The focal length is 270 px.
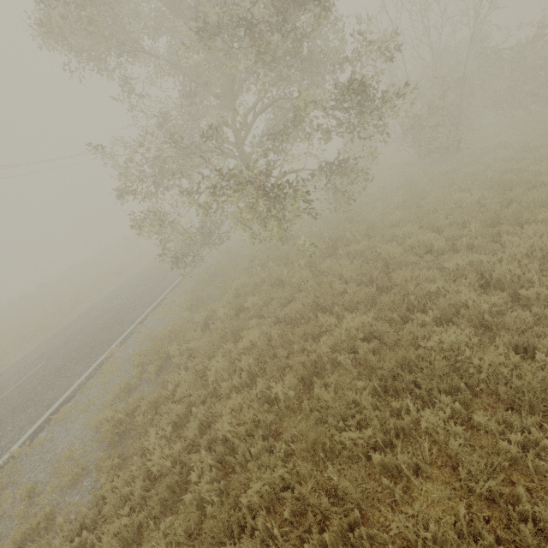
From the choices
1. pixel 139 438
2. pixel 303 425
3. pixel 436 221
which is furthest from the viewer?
pixel 436 221

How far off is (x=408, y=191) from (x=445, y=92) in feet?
17.9

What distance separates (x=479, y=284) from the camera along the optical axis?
19.5 ft

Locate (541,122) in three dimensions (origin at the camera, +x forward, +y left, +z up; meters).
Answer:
(14.09, -13.76, 7.82)

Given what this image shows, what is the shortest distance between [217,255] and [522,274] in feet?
45.6

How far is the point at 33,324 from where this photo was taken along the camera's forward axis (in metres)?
17.4

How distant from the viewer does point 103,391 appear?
789cm

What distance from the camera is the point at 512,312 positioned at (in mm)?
4676

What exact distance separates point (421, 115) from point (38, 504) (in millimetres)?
19404

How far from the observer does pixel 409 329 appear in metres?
5.07

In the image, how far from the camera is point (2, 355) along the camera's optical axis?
49.1 feet

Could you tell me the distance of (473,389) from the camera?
13.7ft

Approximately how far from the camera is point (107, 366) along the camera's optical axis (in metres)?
8.77

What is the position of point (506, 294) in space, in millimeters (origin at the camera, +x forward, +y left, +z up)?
(5250, -4454, -402)

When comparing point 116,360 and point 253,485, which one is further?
point 116,360

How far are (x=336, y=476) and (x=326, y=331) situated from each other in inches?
137

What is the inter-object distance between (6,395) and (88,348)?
109 inches

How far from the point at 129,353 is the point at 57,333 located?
26.4 feet

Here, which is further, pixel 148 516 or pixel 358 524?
pixel 148 516

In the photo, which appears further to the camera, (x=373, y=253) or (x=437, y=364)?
(x=373, y=253)

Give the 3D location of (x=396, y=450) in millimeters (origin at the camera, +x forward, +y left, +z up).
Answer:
(3736, -1676, -2411)

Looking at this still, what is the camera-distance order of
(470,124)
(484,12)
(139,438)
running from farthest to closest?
1. (484,12)
2. (470,124)
3. (139,438)

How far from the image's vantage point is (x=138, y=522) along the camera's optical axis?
13.7ft
